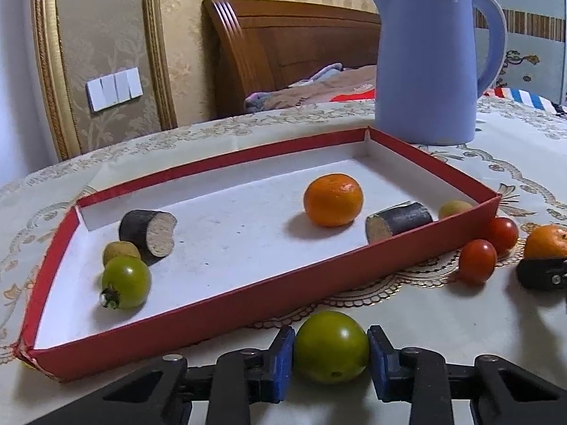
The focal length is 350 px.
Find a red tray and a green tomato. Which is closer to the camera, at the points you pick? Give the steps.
Red tray: pixel (240, 308), depth ≈ 17.2 cm
Green tomato: pixel (331, 348), depth ≈ 13.7 cm
Compare the depths: 13.7 < 17.2
Answer: green tomato
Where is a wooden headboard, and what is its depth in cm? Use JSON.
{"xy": [286, 52], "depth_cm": 131.0}
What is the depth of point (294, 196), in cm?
31.0
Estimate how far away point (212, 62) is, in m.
1.113
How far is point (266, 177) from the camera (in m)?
0.345
